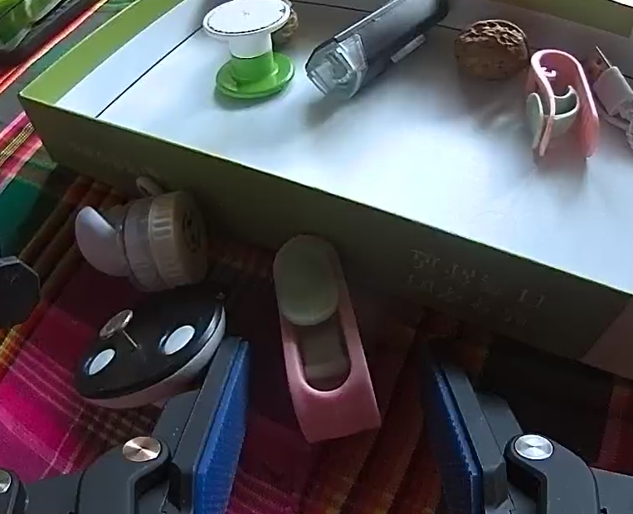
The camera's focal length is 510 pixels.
<question>Could you estimate how far point [453, 65] is from the camera?</question>
<answer>I'd say 199 millimeters.</answer>
<question>When you look at this photo, can you tell me which of the two, point [518, 220] or point [256, 410], is positioned farther away from the camera that took it?</question>
<answer>Point [518, 220] is further.</answer>
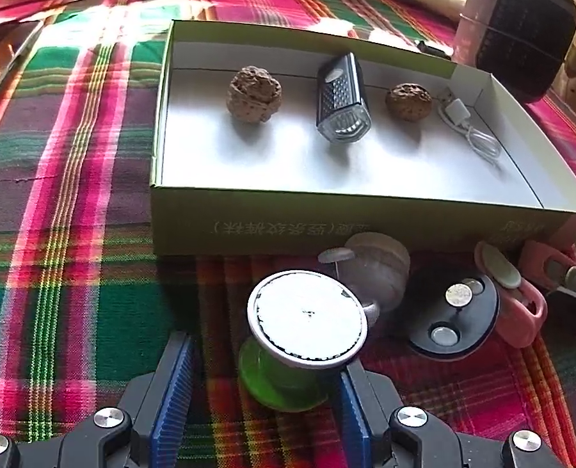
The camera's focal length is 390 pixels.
<question>Could you estimate how far point [71, 340] is from the camera?</question>
<answer>I'd say 116 millimeters.</answer>
<question>When you look at this photo, can you tell me which of the two, point [367, 85] or point [472, 174], is positioned farther away from the camera that took it?</question>
<answer>Point [367, 85] is further.</answer>
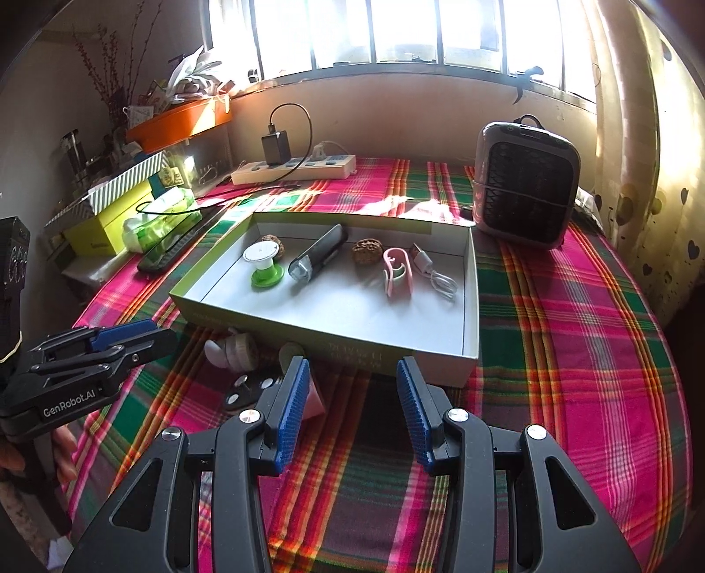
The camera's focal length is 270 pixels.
<question>Could you estimate how far point [247, 396] is from the camera?</question>
<answer>I'd say 148 millimeters.</answer>
<question>When you look at this photo, can you tell me which of the two, point [274, 117] or point [340, 234], is positioned farther away from the camera that took it?</question>
<answer>Point [274, 117] is further.</answer>
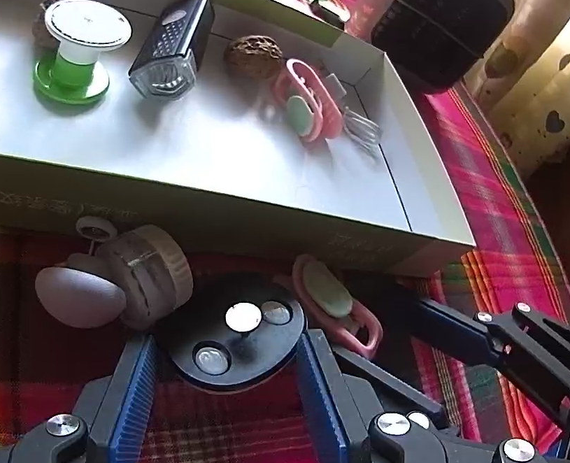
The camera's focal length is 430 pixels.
<question>Could you estimate how far point [206, 326] is from the camera?</question>
<answer>I'd say 124 millimeters.</answer>
<question>When you look at this photo, can you tell me which of the two, point [15, 5] or point [429, 203], is positioned farther away from the camera that took it?</question>
<answer>Point [429, 203] is further.</answer>
